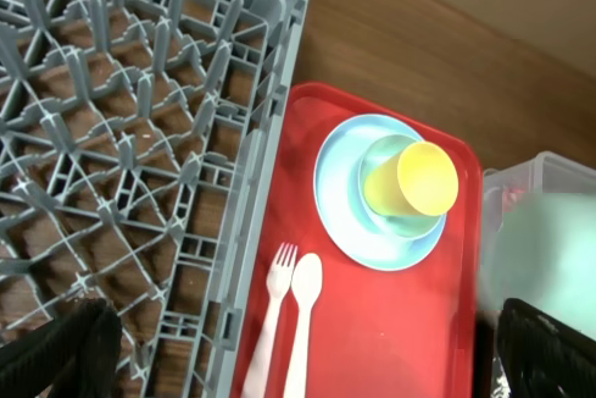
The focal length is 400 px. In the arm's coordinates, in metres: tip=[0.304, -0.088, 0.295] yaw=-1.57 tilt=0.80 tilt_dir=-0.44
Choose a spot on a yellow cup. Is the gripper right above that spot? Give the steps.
Yellow cup: at (410, 188)
Going straight down, the gripper lands at: (178, 289)
Gap right in the picture ≈ 0.200 m
Gap up in the picture ≈ 0.096 m
Picture right, in the arm's axes = (cos(yaw), sin(yaw)) = (cos(-1.57), sin(-1.57)) = (0.001, -1.000)
Picture up, in the arm's axes = (-sin(yaw), cos(yaw)) = (1.000, 0.001)
Move = gap right * picture right + gap up * picture up = 0.200 * (0.001, -1.000) + 0.096 * (1.000, 0.001) = (0.096, -0.200) m
New position = tip + move = (0.304, -0.088) + (0.096, -0.200) = (0.400, -0.288) m
Distance to move = sqrt(0.096^2 + (-0.200)^2) = 0.222 m
Lined up (within 0.02 m)? 0.222 >= 0.02, so no
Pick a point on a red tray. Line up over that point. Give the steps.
Red tray: at (390, 344)
Going straight down, the gripper lands at: (178, 289)
Gap right in the picture ≈ 0.234 m
Gap up in the picture ≈ -0.061 m
Picture right, in the arm's axes = (cos(yaw), sin(yaw)) = (cos(-1.57), sin(-1.57)) = (0.001, -1.000)
Picture up, in the arm's axes = (-sin(yaw), cos(yaw)) = (1.000, 0.001)
Move = gap right * picture right + gap up * picture up = 0.234 * (0.001, -1.000) + (-0.061) * (1.000, 0.001) = (-0.061, -0.234) m
New position = tip + move = (0.304, -0.088) + (-0.061, -0.234) = (0.243, -0.322) m
Distance to move = sqrt((-0.061)^2 + (-0.234)^2) = 0.242 m
Lined up to begin with (within 0.02 m)? 0.242 >= 0.02, so no
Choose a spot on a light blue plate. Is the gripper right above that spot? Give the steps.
Light blue plate: at (383, 252)
Going straight down, the gripper lands at: (178, 289)
Gap right in the picture ≈ 0.223 m
Gap up in the picture ≈ 0.041 m
Picture right, in the arm's axes = (cos(yaw), sin(yaw)) = (cos(-1.57), sin(-1.57)) = (0.001, -1.000)
Picture up, in the arm's axes = (-sin(yaw), cos(yaw)) = (1.000, 0.001)
Move = gap right * picture right + gap up * picture up = 0.223 * (0.001, -1.000) + 0.041 * (1.000, 0.001) = (0.041, -0.223) m
New position = tip + move = (0.304, -0.088) + (0.041, -0.223) = (0.345, -0.311) m
Distance to move = sqrt(0.041^2 + (-0.223)^2) = 0.227 m
Lined up (within 0.02 m)? 0.227 >= 0.02, so no
